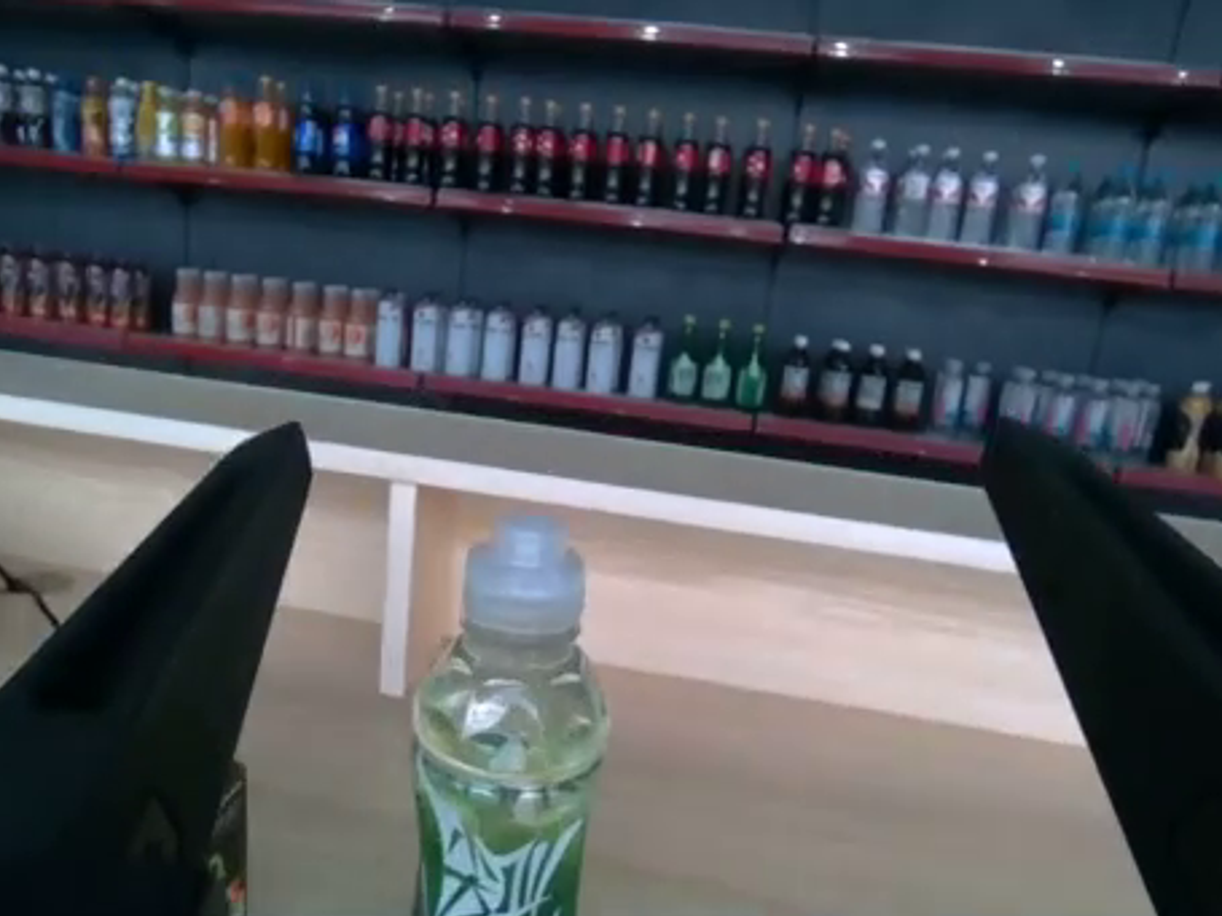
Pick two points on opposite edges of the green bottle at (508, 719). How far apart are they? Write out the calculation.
True size ≈ 5.6 cm
Opposite edges: (412, 719), (608, 719)
Size in pixels = 608 − 412 = 196 px
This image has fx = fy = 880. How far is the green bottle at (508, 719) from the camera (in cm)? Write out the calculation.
Depth = focal length × true size ÷ size in pixels = 880 × 5.6 ÷ 196 = 25.1 cm
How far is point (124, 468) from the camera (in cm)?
70.1
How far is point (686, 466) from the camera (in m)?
0.61
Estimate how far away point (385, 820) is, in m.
0.47
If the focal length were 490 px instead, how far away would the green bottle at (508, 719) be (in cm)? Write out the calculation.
Depth = focal length × true size ÷ size in pixels = 490 × 5.6 ÷ 196 = 14.0 cm
